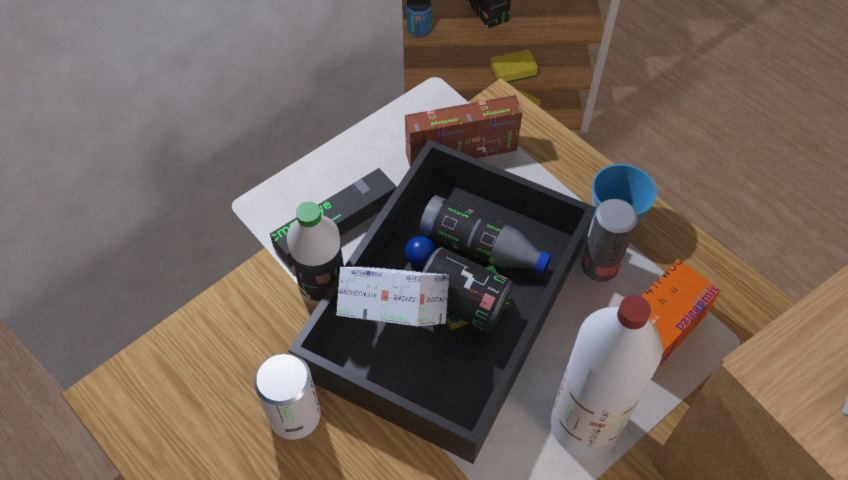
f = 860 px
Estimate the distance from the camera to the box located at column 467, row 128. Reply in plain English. The box located at column 467, row 128 sits about 1.26 meters away.
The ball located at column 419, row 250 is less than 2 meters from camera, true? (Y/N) Y
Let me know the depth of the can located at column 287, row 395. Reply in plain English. The depth is 0.99 meters.
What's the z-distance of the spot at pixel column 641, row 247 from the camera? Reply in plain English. Looks like 1.24 meters.
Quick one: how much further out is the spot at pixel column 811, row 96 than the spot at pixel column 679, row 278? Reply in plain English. That's about 1.44 meters.
